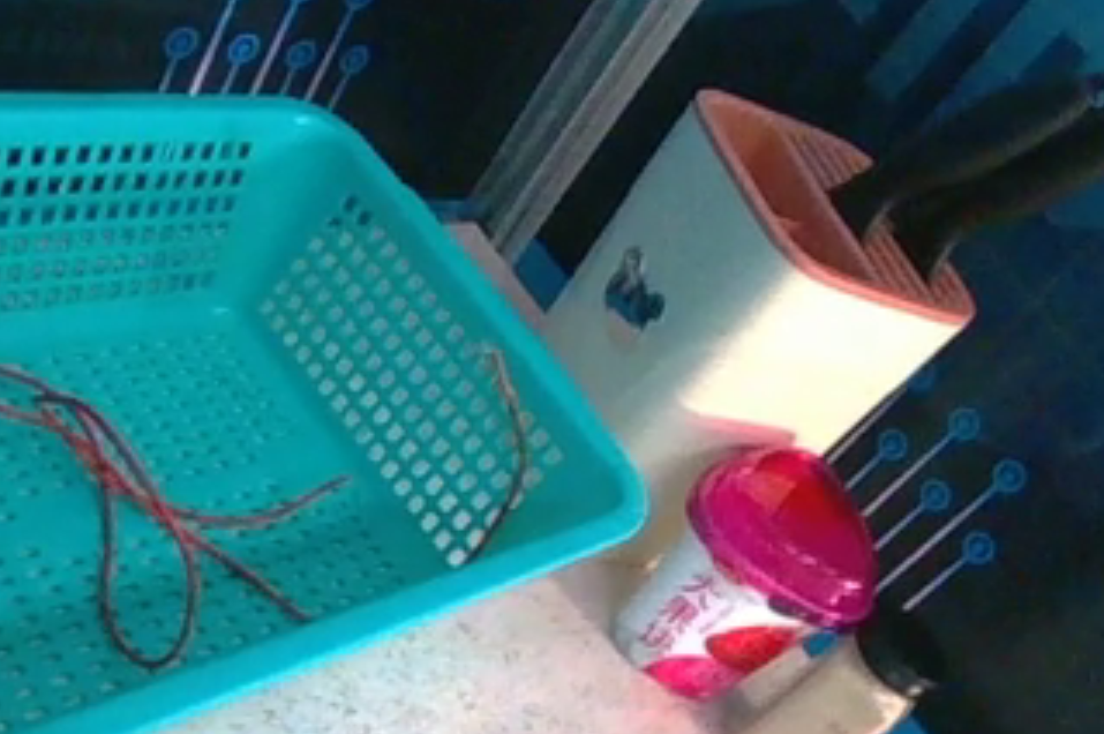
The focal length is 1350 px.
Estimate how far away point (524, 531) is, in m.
0.585
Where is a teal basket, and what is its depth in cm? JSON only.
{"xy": [219, 271], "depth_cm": 64.9}
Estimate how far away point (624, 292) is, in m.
0.645
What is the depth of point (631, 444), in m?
0.635
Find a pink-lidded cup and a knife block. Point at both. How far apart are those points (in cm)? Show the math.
Pink-lidded cup: at (773, 566), depth ≈ 58.6 cm
Knife block: at (725, 323), depth ≈ 58.5 cm
Gap across the image ≈ 10.7 cm
Depth gap = 58.6 - 58.5 = 0.1 cm
Total distance = √(gap across the image² + depth gap²) = √(10.7² + 0.1²) = 10.7 cm
